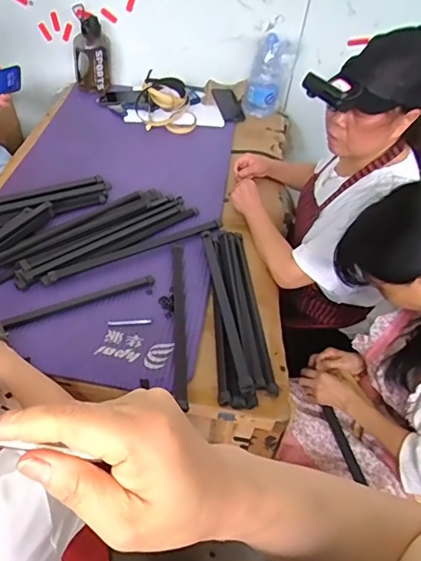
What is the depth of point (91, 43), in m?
1.59
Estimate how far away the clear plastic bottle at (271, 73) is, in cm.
159.2
